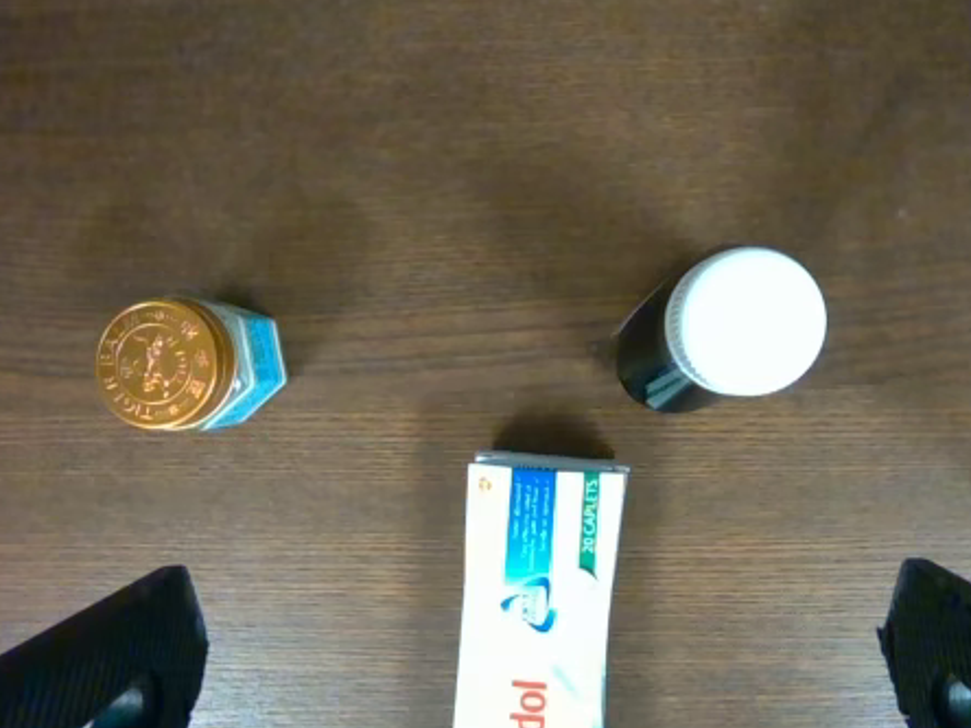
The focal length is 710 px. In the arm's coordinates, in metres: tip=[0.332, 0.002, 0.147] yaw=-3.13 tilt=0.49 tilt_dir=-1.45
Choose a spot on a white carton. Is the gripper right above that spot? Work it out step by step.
White carton: pixel (541, 512)
Spot straight below the gripper: (570, 472)
Gap right in the image ~ -0.009 m
Gap up in the image ~ -0.012 m
Image right, in the arm's axes = (cos(yaw), sin(yaw)) = (cos(-3.13), sin(-3.13)) = (-1.000, -0.012)
Image up, in the arm's axes = (-sin(yaw), cos(yaw)) = (0.012, -1.000)
Move = gap right * image right + gap up * image up = -0.009 * (-1.000, -0.012) + (-0.012) * (0.012, -1.000) = (0.009, 0.012) m
Goal = tip + move = (0.332, 0.002) + (0.009, 0.012) = (0.341, 0.014) m
Length of the move = sqrt(0.009**2 + 0.012**2) = 0.015 m
Lined up (within 0.02 m)? 0.015 < 0.02, so yes
